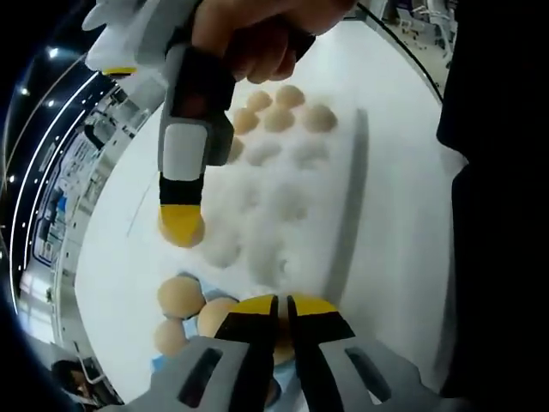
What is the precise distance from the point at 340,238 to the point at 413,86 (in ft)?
1.14

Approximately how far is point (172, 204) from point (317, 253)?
0.338 feet

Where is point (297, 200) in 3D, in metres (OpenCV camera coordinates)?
(0.014, -0.008, 0.155)

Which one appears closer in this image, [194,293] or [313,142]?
[194,293]

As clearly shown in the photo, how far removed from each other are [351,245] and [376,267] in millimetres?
31

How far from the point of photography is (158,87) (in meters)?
1.65

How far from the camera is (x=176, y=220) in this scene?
0.325 ft

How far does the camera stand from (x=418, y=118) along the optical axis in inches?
7.32

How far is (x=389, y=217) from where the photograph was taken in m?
0.15

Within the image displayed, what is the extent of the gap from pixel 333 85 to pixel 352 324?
364mm

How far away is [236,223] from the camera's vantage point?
0.17 meters

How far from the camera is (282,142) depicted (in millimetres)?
194

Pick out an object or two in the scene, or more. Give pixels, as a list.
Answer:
- egg (201, 230)

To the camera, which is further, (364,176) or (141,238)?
(141,238)

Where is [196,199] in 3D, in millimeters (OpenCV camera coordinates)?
(-48, -6, 96)

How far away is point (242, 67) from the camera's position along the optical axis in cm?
7.7

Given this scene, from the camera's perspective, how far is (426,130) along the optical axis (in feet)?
0.57

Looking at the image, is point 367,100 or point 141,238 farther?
point 141,238
